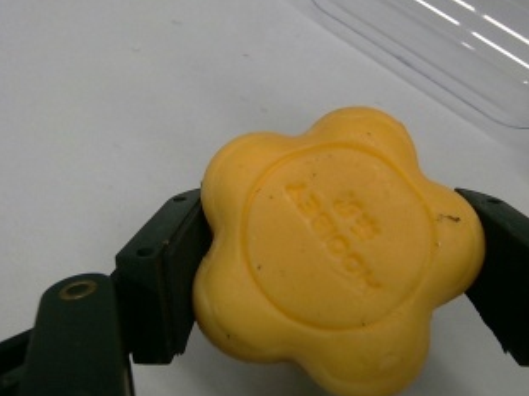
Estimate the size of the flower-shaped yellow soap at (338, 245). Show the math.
Actual size: about 5.6 cm
Edge pixels: (203, 195), (463, 292)
Apparent size = sqrt((463 - 203)^2 + (292 - 195)^2) = 278 px
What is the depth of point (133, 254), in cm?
6.6
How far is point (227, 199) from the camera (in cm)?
7.2
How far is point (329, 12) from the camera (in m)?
0.172
